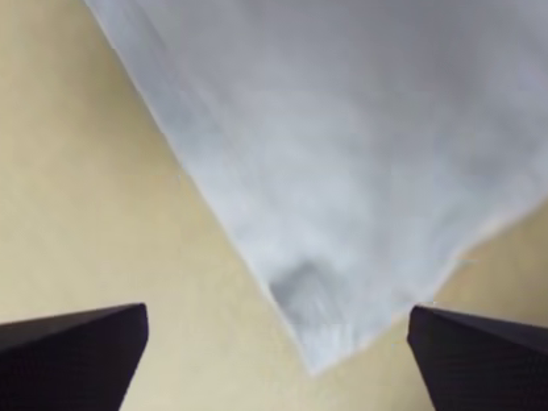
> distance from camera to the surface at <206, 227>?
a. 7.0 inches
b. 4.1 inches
a. 7.0 inches
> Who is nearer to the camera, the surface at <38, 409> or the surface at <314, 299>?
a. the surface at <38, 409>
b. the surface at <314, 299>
a. the surface at <38, 409>
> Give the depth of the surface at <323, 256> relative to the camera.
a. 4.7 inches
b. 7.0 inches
b. 7.0 inches
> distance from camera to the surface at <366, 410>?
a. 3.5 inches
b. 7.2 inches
b. 7.2 inches
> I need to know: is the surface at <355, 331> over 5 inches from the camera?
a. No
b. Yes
b. Yes
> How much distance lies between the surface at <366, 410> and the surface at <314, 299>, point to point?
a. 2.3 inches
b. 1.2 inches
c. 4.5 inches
a. 2.3 inches
